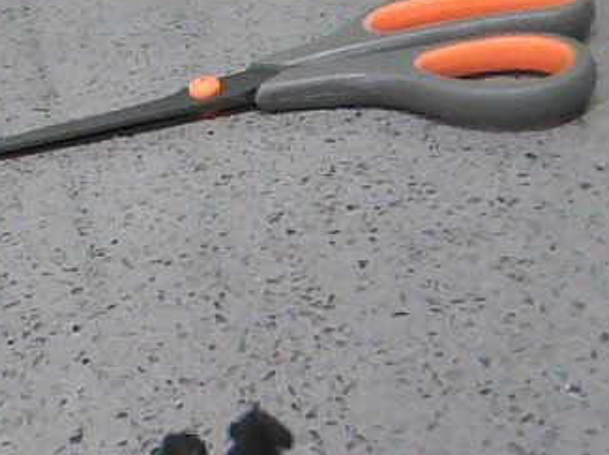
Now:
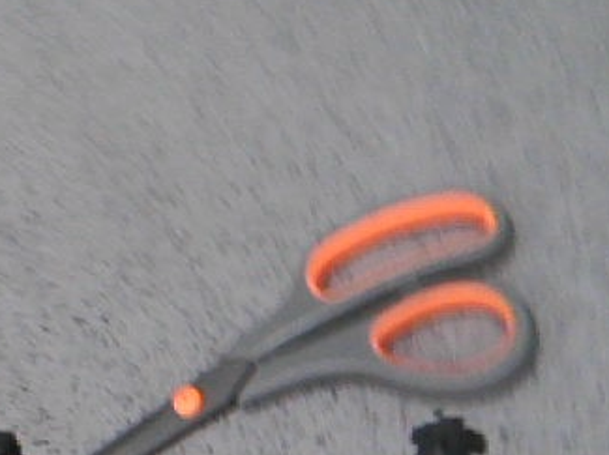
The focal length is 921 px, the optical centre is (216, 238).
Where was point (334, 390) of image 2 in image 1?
[359, 110]
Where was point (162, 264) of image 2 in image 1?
[216, 20]
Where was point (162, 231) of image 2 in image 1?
[226, 1]
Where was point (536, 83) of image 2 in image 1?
out of view
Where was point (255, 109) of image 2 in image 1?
out of view
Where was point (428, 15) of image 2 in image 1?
out of view
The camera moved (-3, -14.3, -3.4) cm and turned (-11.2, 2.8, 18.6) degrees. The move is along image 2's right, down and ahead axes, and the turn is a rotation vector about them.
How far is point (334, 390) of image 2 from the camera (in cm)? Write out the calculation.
Same point in image 1: (359, 110)
Lens distortion: small
Corrected for the turn = (359, 110) rotated by (11.2, -2.8, -18.6) degrees = (240, -111)
Parallax in y = -111 − 390 = -501 px
Pixels from centre = -111 − 238 = -349 px
Depth = (focal length × move down − pixels from centre × move ahead) / parallax = (921 × (-14.3) − (-349) × (-3.4)) / (-501) = (-13170.3 − 1186.6) / (-501) = -14356.9 / (-501) = 28.7 cm
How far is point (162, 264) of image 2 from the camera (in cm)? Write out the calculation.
Same point in image 1: (216, 20)
Lens distortion: small
Corrected for the turn = (216, 20) rotated by (11.2, -2.8, -18.6) degrees = (65, -160)
Parallax in y = -160 − 264 = -424 px
Pixels from centre = -160 − 238 = -398 px
Depth = (focal length × move down − pixels from centre × move ahead) / parallax = (921 × (-14.3) − (-398) × (-3.4)) / (-424) = (-13170.3 − 1353.2) / (-424) = -14523.5 / (-424) = 34.3 cm
